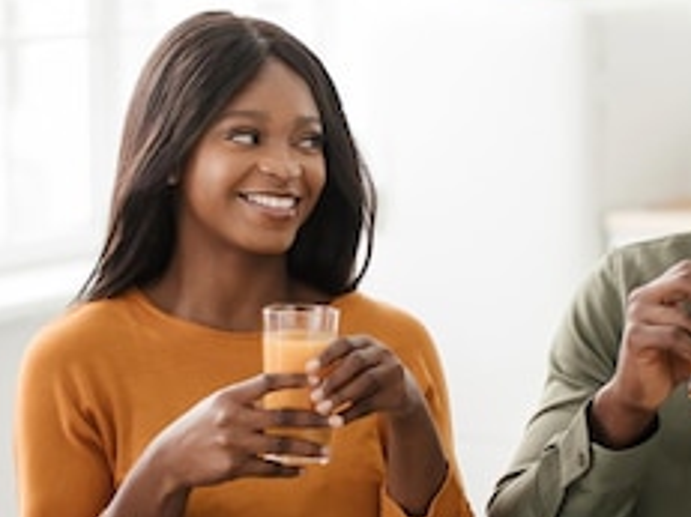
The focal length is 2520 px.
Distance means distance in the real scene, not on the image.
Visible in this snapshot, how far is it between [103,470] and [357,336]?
31 cm

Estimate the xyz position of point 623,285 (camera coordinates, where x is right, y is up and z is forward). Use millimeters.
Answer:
(292, -28, 2645)

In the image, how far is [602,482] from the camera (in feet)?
8.12

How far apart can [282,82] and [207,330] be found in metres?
0.27

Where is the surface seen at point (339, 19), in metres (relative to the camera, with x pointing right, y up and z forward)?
(-0.01, 0.59, 6.28)

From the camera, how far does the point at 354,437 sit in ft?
8.55

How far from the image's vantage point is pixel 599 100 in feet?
17.8

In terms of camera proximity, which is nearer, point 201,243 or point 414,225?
point 201,243

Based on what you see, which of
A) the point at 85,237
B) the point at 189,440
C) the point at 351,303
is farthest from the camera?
the point at 85,237

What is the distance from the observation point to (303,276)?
2747 mm

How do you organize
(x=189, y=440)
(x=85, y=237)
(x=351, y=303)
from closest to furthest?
1. (x=189, y=440)
2. (x=351, y=303)
3. (x=85, y=237)

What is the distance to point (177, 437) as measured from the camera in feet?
7.56

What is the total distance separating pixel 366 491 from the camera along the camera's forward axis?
2591mm

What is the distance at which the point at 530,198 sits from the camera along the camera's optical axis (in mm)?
5433

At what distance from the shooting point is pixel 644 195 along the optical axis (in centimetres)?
561

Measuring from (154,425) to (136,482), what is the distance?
205 mm

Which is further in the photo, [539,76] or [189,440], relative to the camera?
[539,76]

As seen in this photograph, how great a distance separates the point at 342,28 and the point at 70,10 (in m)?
1.12

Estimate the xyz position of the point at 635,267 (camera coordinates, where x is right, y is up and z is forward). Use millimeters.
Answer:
(306, -10, 2657)

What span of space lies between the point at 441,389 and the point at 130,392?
0.35 meters

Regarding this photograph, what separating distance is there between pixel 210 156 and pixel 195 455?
427 millimetres

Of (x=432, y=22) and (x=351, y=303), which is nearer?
(x=351, y=303)

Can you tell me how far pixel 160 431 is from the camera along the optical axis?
8.45ft
